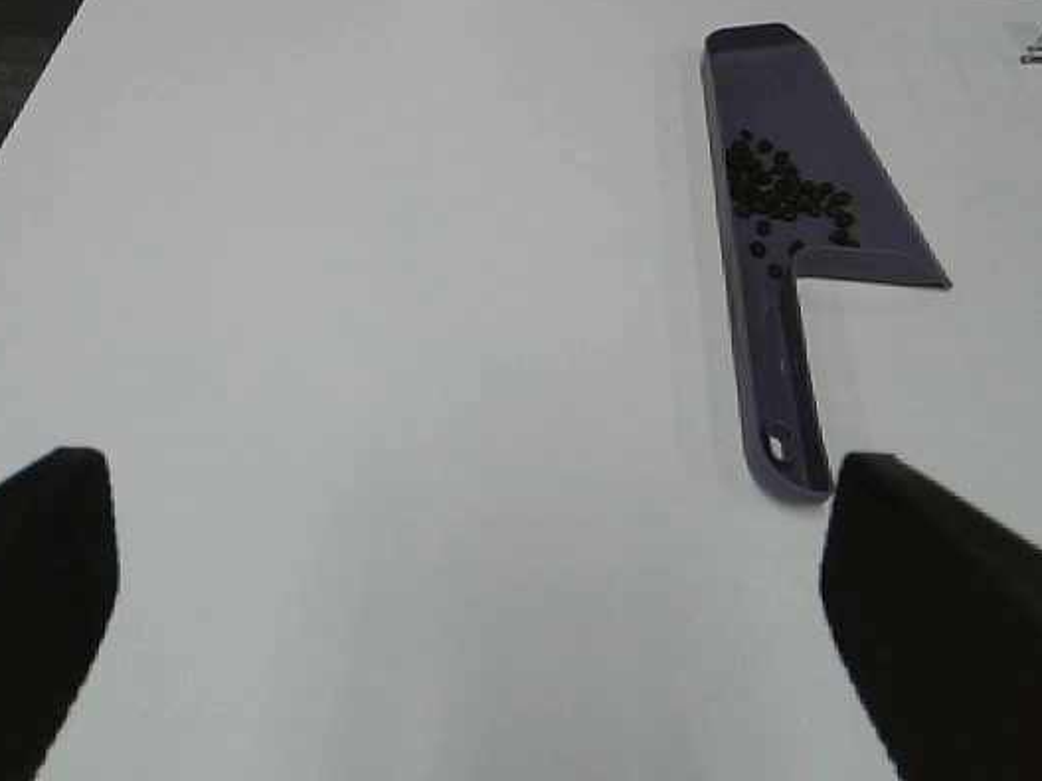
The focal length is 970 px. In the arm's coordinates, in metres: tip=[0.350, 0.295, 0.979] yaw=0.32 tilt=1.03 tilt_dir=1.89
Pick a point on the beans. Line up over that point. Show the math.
Beans: pixel (791, 196)
Where the gripper would land: below the picture
Offset right in the picture ≈ 0.176 m
Offset up in the picture ≈ 0.299 m
Picture right, in the arm's axes = (cos(yaw), sin(yaw)) = (cos(0.32), sin(0.32)) = (0.949, 0.315)
Picture up, in the arm's axes = (-sin(yaw), cos(yaw)) = (-0.315, 0.949)
Move = offset right * picture right + offset up * picture up = 0.176 * (0.949, 0.315) + 0.299 * (-0.315, 0.949) = (0.073, 0.339) m
New position = tip + move = (0.350, 0.295) + (0.073, 0.339) = (0.423, 0.634) m
Distance to move = sqrt(0.073^2 + 0.339^2) = 0.347 m
Lined up to begin with (within 0.02 m)? 0.347 >= 0.02, so no
